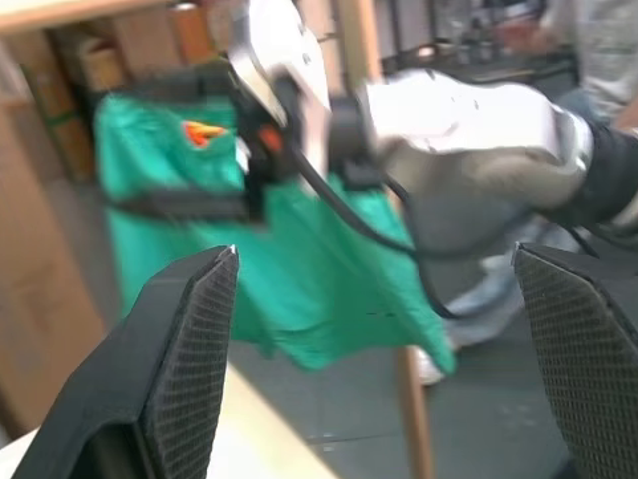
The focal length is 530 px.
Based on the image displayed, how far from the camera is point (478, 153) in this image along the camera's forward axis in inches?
12.34

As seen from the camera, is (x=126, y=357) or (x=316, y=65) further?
(x=316, y=65)

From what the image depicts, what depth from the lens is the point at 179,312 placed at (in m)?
0.08

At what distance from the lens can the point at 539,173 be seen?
32.2 cm

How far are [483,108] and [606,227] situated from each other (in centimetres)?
12.7

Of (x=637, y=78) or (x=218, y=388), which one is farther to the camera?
(x=637, y=78)

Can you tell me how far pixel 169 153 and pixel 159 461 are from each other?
1.809 ft

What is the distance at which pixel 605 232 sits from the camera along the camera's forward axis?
359 mm

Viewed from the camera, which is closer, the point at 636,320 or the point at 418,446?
the point at 636,320

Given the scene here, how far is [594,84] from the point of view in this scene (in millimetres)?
1142

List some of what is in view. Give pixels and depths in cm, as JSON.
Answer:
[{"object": "shorts", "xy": [296, 279], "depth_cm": 60.0}]

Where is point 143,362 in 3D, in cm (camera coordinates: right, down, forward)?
(-2.2, 1.6, 6.7)

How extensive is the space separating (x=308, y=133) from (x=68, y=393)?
9.20 inches

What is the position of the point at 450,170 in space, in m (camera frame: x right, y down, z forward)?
(0.081, -0.043, 0.321)

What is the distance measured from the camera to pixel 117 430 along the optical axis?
6.1 centimetres

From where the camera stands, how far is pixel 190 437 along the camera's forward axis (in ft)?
0.24

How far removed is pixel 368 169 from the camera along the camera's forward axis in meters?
0.31

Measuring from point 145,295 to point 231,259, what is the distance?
0.02 metres
